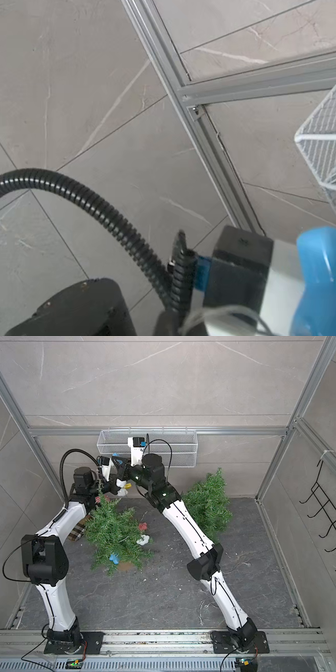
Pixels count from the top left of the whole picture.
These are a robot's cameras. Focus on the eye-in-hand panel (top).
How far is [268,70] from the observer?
39.0 cm

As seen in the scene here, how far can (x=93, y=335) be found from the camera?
173 mm

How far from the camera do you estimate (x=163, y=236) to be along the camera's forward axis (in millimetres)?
620

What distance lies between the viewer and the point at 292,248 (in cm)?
15.9

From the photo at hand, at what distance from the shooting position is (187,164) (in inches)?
24.68

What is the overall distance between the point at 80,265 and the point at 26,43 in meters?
0.319

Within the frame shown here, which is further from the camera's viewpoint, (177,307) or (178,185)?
(178,185)

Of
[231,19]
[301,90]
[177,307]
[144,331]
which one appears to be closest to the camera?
[177,307]

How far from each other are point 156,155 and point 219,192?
142mm

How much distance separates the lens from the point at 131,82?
564 millimetres

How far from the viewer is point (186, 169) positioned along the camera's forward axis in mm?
626

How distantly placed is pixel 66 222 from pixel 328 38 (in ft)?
1.403

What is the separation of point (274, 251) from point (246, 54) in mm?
329

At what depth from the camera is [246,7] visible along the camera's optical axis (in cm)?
38.8

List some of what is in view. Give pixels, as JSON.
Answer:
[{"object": "string light", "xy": [227, 309]}]

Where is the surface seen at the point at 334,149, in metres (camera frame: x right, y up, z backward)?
(0.133, 0.014, -0.268)

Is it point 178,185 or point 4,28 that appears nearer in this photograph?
point 4,28

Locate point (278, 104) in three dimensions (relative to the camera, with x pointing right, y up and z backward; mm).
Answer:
(145, 79, -437)
